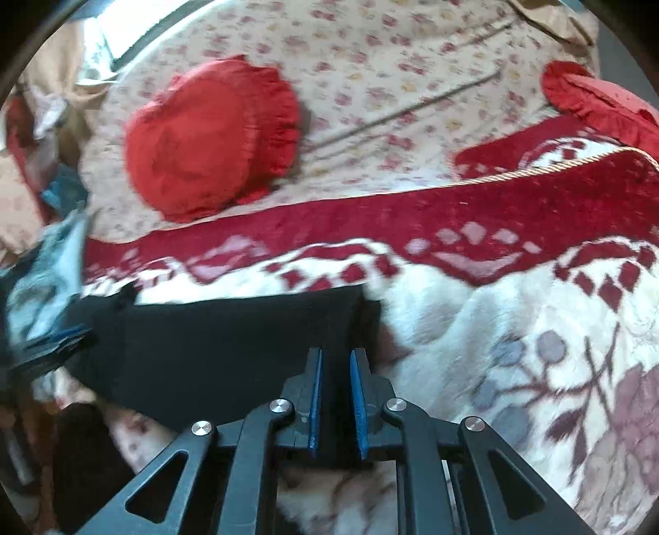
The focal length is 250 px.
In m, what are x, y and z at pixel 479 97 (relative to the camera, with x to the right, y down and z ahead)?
(0.260, -0.342, 0.290)

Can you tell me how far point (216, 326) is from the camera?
17.4 cm

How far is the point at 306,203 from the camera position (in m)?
0.303

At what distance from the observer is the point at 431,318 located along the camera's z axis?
16.6cm

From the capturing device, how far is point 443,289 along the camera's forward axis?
0.176 meters

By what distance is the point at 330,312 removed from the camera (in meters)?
0.154

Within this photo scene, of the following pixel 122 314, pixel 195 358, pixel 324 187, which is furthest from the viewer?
pixel 324 187

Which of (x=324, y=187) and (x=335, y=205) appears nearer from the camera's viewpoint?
(x=335, y=205)

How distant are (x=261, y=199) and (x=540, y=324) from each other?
45.7cm

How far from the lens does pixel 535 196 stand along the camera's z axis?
187 millimetres

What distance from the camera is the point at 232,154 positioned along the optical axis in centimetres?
35.9

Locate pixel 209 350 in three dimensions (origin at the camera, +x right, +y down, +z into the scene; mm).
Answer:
(-88, 42, 164)

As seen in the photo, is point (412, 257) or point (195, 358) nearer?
point (195, 358)

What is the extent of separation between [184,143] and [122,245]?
1.041ft

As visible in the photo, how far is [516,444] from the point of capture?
0.322 ft

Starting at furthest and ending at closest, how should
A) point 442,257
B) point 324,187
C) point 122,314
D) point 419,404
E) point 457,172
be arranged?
point 324,187 > point 457,172 > point 122,314 > point 442,257 > point 419,404

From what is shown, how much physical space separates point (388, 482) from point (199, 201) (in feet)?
1.648

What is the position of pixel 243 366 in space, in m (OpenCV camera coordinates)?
(-0.057, 0.048, 0.151)

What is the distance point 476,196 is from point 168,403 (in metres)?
0.342

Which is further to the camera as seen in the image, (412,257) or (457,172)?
(457,172)

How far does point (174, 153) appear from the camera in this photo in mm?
346

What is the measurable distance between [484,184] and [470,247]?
0.101m

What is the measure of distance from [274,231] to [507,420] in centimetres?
27.6
